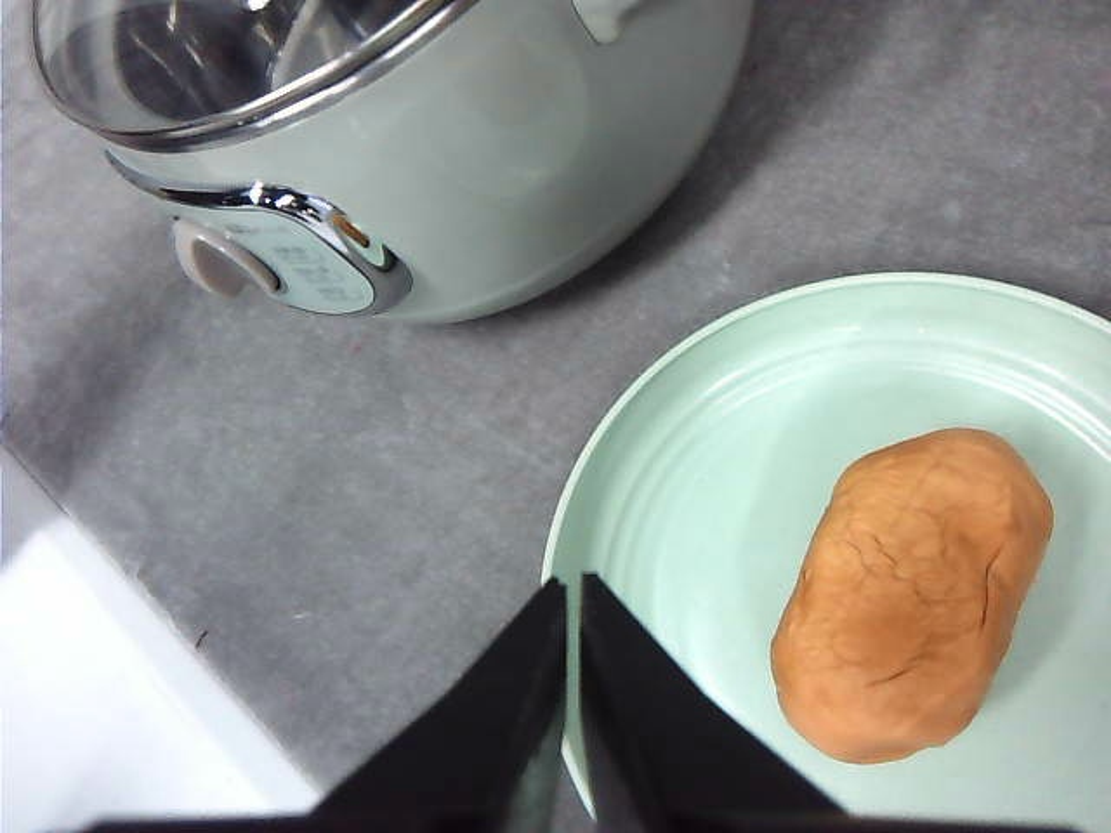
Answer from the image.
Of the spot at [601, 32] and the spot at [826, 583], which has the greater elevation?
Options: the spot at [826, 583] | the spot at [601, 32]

the spot at [601, 32]

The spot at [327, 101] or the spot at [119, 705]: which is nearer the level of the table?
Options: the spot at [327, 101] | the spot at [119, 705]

the spot at [119, 705]

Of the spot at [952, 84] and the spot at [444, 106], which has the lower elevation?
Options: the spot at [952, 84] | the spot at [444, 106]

the spot at [952, 84]

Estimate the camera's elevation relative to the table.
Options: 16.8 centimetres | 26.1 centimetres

26.1 centimetres

